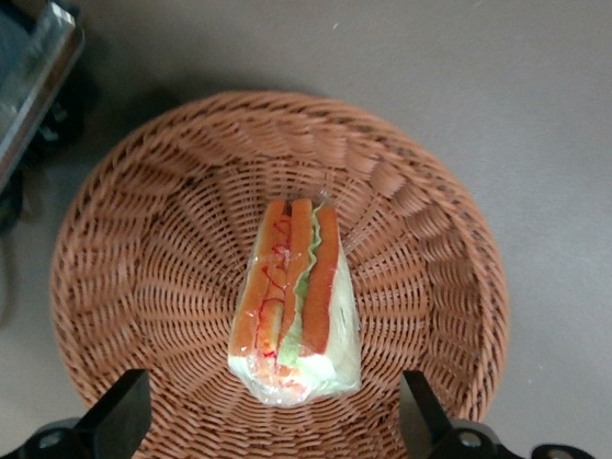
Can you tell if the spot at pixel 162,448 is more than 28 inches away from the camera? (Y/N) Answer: N
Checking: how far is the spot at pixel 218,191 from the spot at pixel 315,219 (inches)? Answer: It comes to 3.2 inches.
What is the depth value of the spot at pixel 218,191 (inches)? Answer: That's 11.6 inches.
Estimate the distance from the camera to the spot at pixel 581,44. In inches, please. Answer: It's roughly 10.3 inches from the lens.
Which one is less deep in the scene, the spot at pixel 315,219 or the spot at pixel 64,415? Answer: That would be the spot at pixel 315,219.
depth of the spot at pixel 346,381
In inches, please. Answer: Roughly 8.9 inches from the viewpoint.
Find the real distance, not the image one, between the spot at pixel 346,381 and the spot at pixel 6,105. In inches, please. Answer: It's about 9.0 inches.
